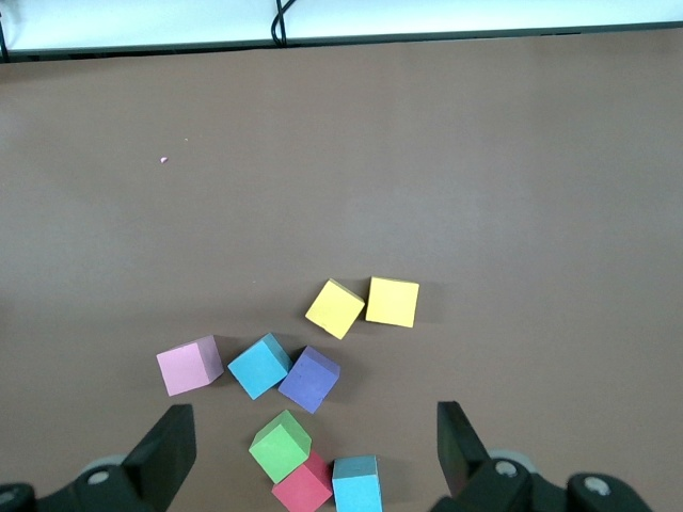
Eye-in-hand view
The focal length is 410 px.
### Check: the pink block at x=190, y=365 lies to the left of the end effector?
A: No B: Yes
B

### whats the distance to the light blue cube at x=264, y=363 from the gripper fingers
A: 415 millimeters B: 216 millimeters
A

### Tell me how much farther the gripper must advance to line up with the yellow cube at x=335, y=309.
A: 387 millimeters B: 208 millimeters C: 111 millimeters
A

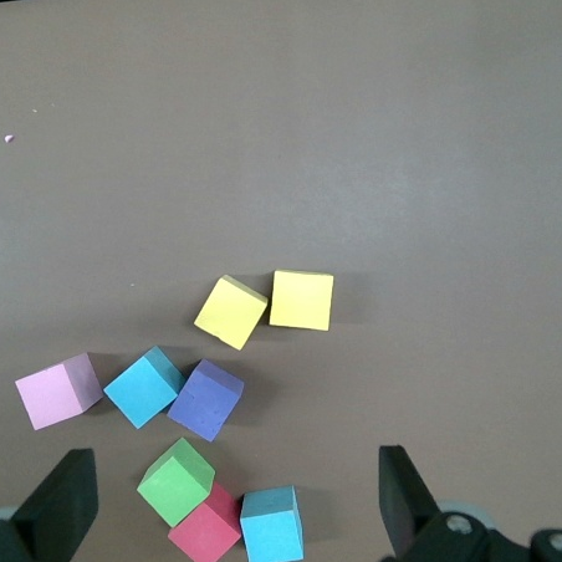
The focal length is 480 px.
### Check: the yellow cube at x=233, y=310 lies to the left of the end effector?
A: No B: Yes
B

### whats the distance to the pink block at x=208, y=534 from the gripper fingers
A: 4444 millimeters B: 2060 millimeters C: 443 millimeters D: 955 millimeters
C

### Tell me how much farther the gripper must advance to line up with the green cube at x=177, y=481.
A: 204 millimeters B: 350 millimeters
B

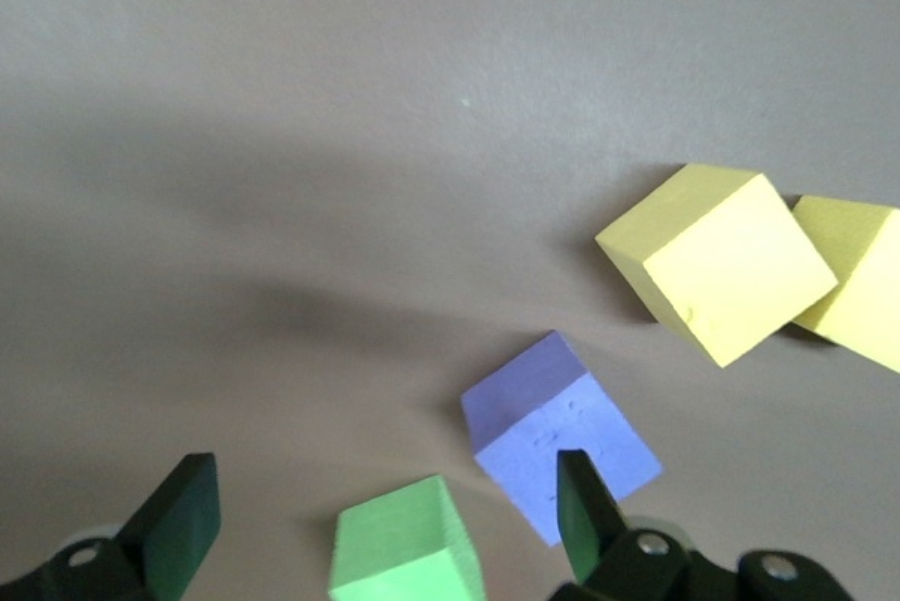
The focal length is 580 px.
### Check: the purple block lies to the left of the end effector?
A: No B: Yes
A

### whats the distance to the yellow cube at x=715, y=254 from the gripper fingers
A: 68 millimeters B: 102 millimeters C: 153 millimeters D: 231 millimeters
C

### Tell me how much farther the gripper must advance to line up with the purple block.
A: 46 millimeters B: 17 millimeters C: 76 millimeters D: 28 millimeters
C

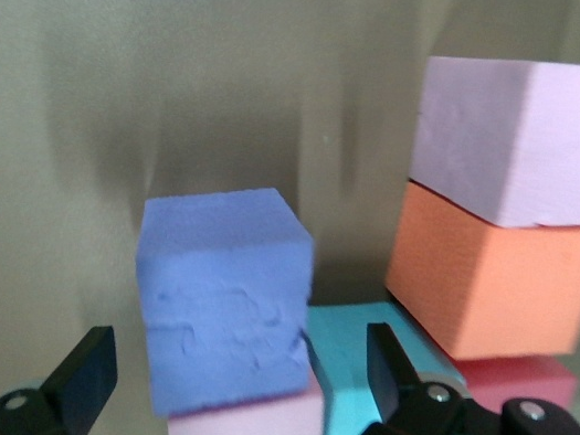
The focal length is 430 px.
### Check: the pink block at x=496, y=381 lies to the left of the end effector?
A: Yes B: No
B

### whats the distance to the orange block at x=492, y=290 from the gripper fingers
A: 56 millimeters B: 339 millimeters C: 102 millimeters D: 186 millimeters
C

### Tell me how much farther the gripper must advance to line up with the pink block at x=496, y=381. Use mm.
14 millimeters

